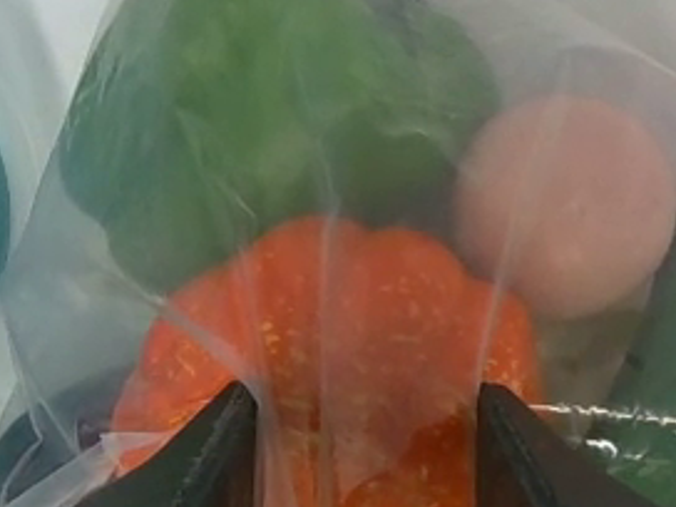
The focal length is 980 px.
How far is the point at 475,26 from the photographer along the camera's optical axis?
0.785ft

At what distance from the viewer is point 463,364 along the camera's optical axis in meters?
0.151

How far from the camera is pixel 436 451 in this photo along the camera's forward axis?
0.489 ft

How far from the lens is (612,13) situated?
0.233 metres

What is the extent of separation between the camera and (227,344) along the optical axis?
154 millimetres

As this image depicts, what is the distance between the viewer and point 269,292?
6.09 inches

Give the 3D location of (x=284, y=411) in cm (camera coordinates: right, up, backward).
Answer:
(-0.8, -2.4, -14.9)

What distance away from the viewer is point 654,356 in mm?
207

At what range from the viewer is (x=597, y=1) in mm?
234

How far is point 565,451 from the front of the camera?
0.365 feet
